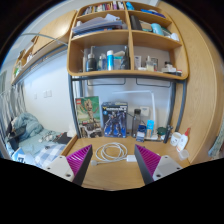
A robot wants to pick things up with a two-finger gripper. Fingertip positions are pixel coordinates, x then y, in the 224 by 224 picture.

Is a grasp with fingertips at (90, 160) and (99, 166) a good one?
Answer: Yes

